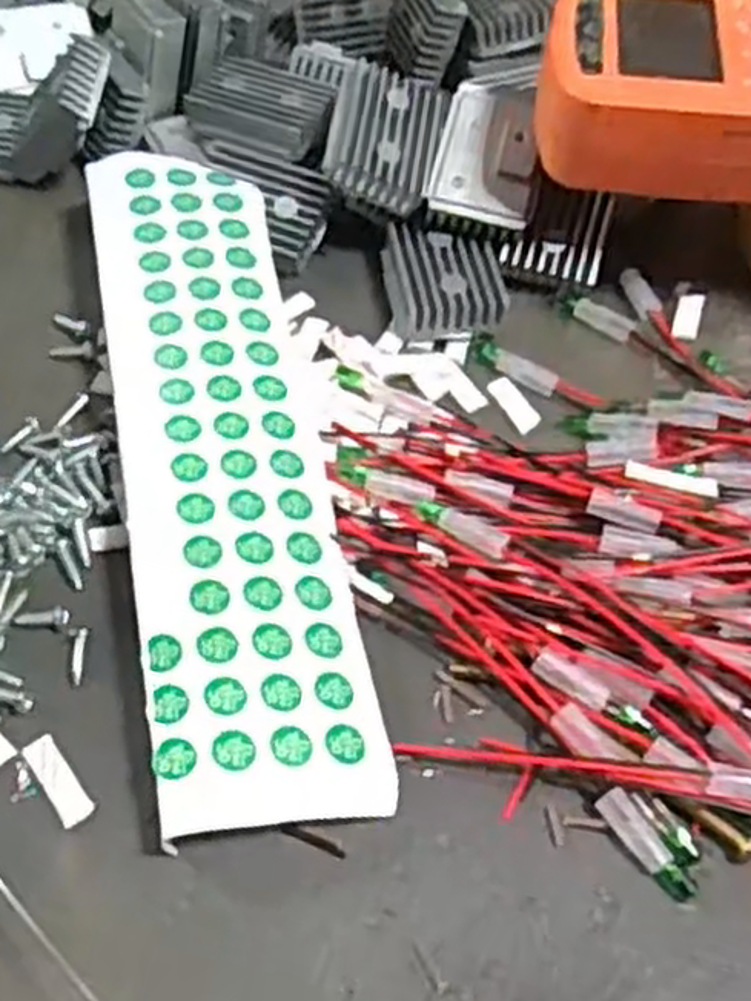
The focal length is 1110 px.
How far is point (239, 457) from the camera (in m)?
0.295
